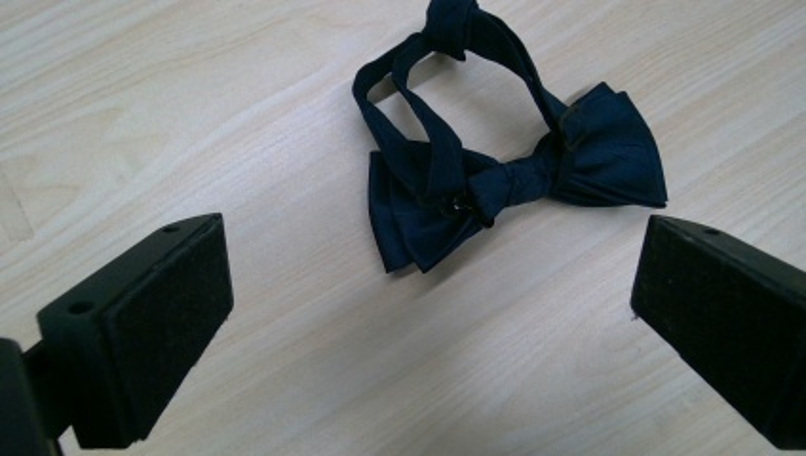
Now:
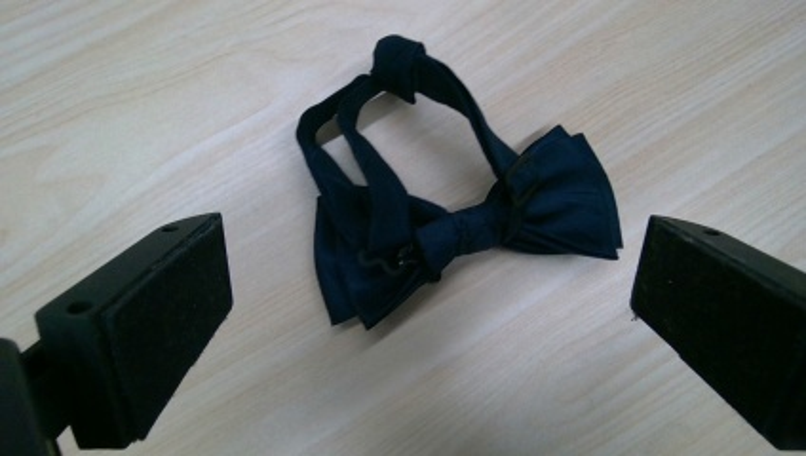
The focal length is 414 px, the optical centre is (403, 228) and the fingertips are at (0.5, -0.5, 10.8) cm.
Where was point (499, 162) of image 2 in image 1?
[552, 111]
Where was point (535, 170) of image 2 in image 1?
[582, 123]
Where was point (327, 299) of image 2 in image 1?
[382, 249]
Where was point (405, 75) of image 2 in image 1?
[458, 30]
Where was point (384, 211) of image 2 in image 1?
[440, 162]
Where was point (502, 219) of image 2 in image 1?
[552, 168]
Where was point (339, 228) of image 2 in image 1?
[398, 177]
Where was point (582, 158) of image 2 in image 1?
[626, 114]
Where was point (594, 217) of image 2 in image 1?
[640, 169]
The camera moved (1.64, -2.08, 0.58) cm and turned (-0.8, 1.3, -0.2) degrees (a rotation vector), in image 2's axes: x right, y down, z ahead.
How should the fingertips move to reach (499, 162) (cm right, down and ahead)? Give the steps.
Match in image 1: (552, 111)
Lens distortion: small
With the camera's turn undone = (552, 111) rotated by (0.8, -1.3, 0.2) degrees = (542, 106)
Parallax in y = 106 - 162 = -56 px
Pixels from centre = 106 - 228 = -122 px
Depth = (focal length · move down - pixels from centre · move ahead) / parallax = (414 · (-2.08) - (-122) · 0.58) / (-56) = (-861.12 - (-70.76)) / (-56) = -790.36 / (-56) = 14.1 cm
Right of the camera = (x - centre x) · depth / focal length = (499 - 403) · 14.1 / 414 = 3.3 cm
Down from the camera = (y - centre y) · depth / focal length = (162 - 228) · 14.1 / 414 = -2.2 cm
Offset = (right, down, depth) - fingertips = (3.3, -2.2, 14.1) - (0.5, -0.5, 10.8) = (2.8, -1.7, 3.3) cm
Between the fingers? no
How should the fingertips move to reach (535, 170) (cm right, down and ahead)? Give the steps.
Match in image 1: (582, 123)
Lens distortion: small
With the camera's turn undone = (582, 123) rotated by (0.8, -1.3, 0.2) degrees = (572, 118)
Parallax in y = 118 - 170 = -52 px
Pixels from centre = 118 - 228 = -110 px
Depth = (focal length · move down - pixels from centre · move ahead) / parallax = (414 · (-2.08) - (-110) · 0.58) / (-52) = (-861.12 - (-63.8)) / (-52) = -797.32 / (-52) = 15.3 cm
Right of the camera = (x - centre x) · depth / focal length = (535 - 403) · 15.3 / 414 = 4.9 cm
Down from the camera = (y - centre y) · depth / focal length = (170 - 228) · 15.3 / 414 = -2.1 cm
Offset = (right, down, depth) - fingertips = (4.9, -2.1, 15.3) - (0.5, -0.5, 10.8) = (4.4, -1.6, 4.5) cm
Between the fingers? no
